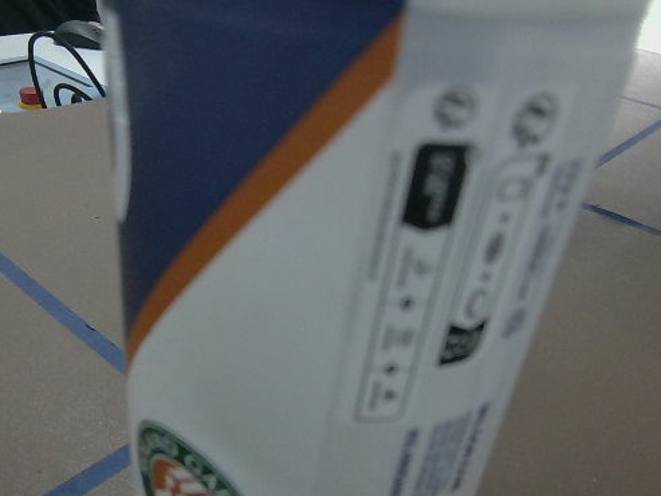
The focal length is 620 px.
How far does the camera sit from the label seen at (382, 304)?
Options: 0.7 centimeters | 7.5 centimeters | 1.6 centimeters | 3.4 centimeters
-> 7.5 centimeters
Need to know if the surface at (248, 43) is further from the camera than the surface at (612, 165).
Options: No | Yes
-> No
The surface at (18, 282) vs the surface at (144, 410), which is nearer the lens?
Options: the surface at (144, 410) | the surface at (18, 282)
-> the surface at (144, 410)
